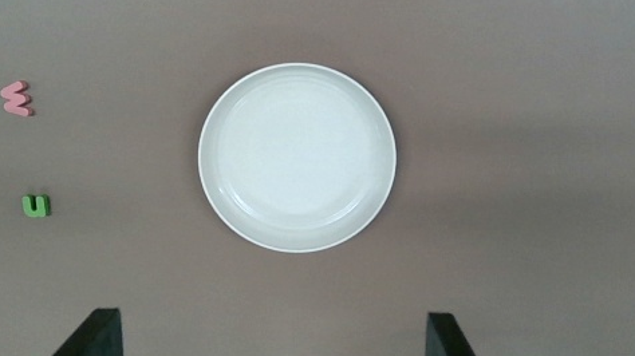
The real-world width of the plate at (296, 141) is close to 198 millimeters.
